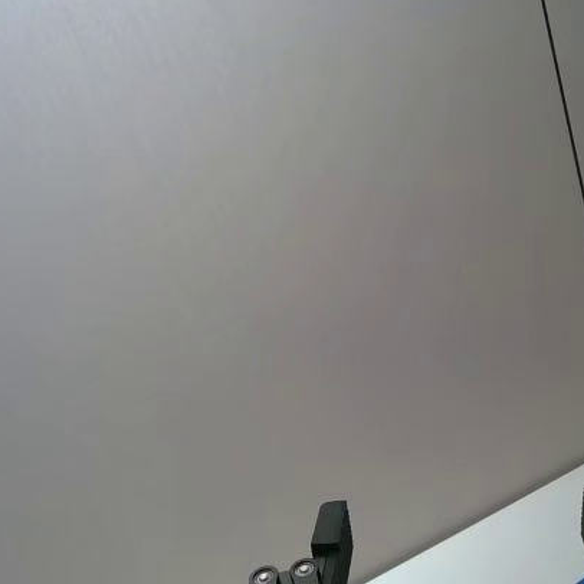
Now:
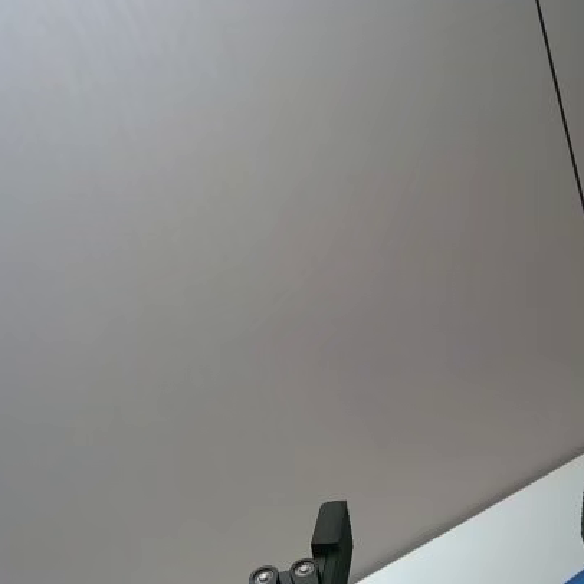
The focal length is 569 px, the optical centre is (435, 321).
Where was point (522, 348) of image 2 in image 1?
[526, 356]
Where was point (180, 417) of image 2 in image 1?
[185, 417]
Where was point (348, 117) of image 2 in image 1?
[359, 123]
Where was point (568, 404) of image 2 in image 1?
[571, 413]
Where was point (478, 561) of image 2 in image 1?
[478, 568]
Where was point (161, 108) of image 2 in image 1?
[176, 111]
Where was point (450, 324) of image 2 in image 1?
[455, 330]
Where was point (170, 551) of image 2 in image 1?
[172, 551]
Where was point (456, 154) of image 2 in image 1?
[465, 162]
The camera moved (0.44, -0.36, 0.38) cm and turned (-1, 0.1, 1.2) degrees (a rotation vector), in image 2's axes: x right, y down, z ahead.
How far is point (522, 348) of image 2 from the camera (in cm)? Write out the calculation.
Match in image 1: (526, 356)
Lens distortion: small
Corrected for the turn = (526, 356) rotated by (1, -0.1, -1.2) degrees = (526, 344)
Parallax in x = 526 - 522 = 4 px, too small to triangulate
Estimated depth ≈ 60.9 cm
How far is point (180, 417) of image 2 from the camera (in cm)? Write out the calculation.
Match in image 1: (185, 417)
Lens distortion: small
Corrected for the turn = (185, 417) rotated by (1, -0.1, -1.2) degrees = (186, 412)
Parallax in x = 186 - 180 = 6 px, too small to triangulate
Estimated depth ≈ 48.3 cm
